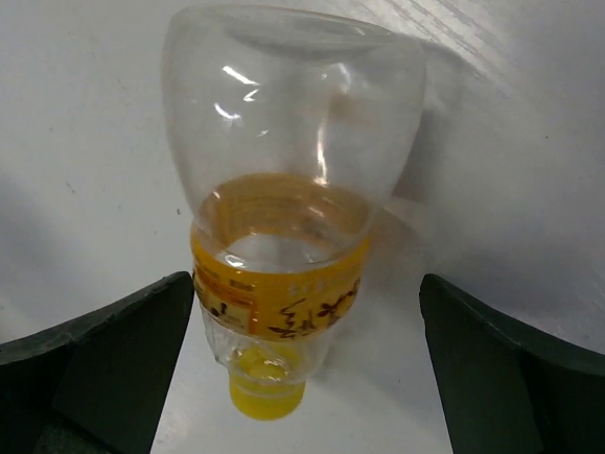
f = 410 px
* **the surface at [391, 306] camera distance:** 6.1 in
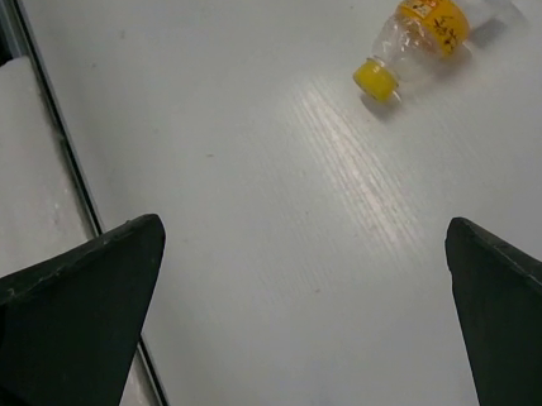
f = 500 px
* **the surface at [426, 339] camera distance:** 13.5 in
